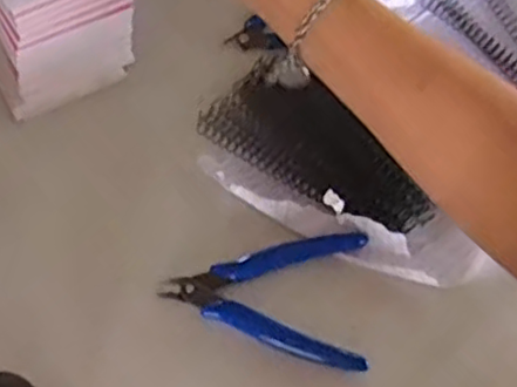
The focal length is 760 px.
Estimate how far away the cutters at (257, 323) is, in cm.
45.4
